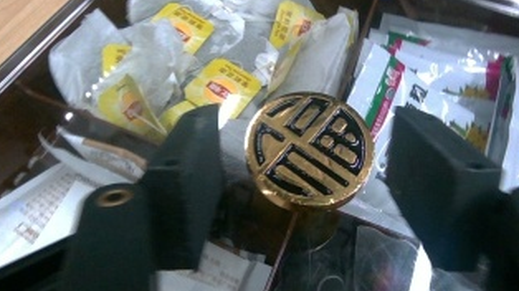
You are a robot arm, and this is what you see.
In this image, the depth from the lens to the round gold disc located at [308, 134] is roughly 0.094 m.
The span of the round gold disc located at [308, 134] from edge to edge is 0.032 m.
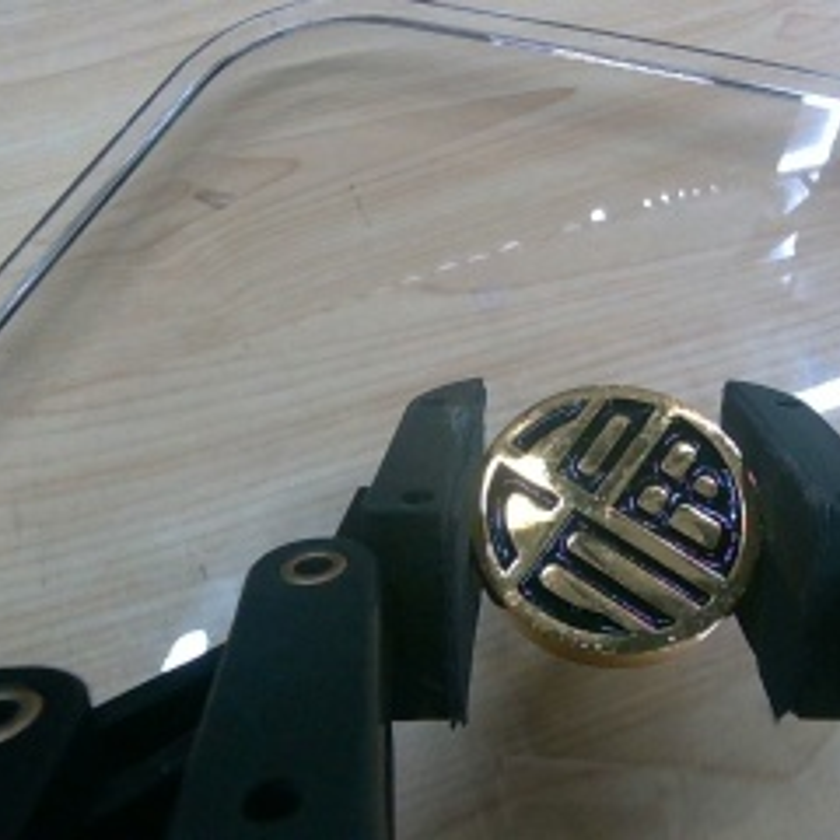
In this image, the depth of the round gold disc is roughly 0.085 m.
